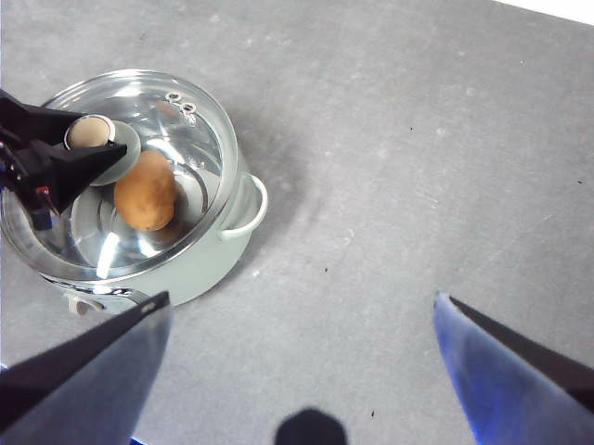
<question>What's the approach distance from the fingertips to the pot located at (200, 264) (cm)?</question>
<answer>26.4 cm</answer>
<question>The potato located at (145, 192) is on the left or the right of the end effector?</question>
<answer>left</answer>
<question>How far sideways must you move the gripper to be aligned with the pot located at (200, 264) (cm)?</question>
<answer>10.5 cm to the left</answer>
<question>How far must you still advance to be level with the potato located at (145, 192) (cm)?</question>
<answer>31.2 cm</answer>
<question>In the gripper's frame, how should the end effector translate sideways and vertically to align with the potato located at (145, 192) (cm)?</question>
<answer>16.9 cm to the left / 6.0 cm down</answer>
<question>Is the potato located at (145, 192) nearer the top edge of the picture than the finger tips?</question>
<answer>yes</answer>
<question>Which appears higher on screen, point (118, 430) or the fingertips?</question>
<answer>the fingertips</answer>
